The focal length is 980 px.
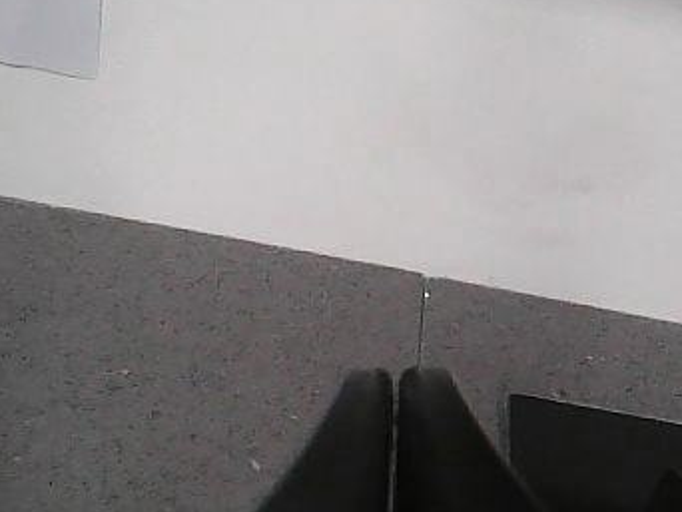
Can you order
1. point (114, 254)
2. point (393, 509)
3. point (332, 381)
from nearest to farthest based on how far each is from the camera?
point (393, 509) → point (332, 381) → point (114, 254)

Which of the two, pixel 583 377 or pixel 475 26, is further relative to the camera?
pixel 583 377

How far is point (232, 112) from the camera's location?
25.55 inches

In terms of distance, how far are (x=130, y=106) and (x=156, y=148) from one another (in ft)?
0.115

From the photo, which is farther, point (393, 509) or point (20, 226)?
point (20, 226)

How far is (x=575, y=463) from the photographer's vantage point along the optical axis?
0.601 metres

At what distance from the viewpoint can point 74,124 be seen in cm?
66.9

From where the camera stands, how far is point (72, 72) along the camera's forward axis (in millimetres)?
641

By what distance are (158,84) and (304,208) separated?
0.429 feet

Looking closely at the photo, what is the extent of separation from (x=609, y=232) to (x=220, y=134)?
27.3 centimetres

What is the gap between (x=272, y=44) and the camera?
2.009ft

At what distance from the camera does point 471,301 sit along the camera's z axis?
2.303 feet

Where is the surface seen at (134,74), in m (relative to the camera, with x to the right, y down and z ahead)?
(-0.132, -0.117, 0.638)

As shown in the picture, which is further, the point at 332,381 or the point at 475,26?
the point at 332,381

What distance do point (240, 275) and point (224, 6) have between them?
18.7 centimetres

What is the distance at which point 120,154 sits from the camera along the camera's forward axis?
2.234ft

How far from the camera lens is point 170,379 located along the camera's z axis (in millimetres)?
611

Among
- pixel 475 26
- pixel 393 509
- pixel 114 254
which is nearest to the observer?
pixel 393 509

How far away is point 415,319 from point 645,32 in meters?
0.243

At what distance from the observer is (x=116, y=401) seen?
59.4 cm

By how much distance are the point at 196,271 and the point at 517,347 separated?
0.737 feet

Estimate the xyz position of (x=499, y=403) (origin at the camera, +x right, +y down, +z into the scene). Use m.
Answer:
(0.101, 0.094, 0.635)

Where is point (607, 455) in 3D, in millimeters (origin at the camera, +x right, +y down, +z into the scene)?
(163, 122, 608)
